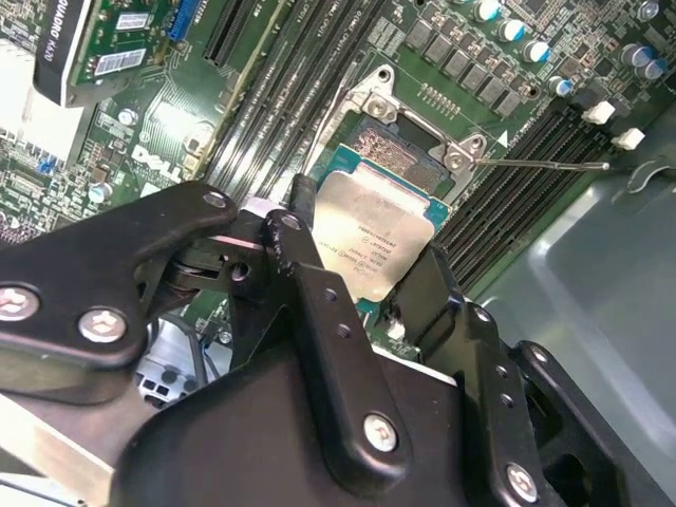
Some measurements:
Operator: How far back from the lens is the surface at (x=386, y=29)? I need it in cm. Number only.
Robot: 18.4
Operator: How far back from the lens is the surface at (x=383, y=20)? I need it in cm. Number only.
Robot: 18.3
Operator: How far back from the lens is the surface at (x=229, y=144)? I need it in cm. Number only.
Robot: 20.9
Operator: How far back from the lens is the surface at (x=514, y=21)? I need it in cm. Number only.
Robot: 17.5
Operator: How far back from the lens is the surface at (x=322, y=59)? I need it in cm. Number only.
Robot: 19.0
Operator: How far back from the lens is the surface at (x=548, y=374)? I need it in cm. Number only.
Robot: 10.6
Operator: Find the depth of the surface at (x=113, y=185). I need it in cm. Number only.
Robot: 22.4
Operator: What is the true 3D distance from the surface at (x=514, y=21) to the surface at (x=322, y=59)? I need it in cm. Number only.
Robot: 8.4
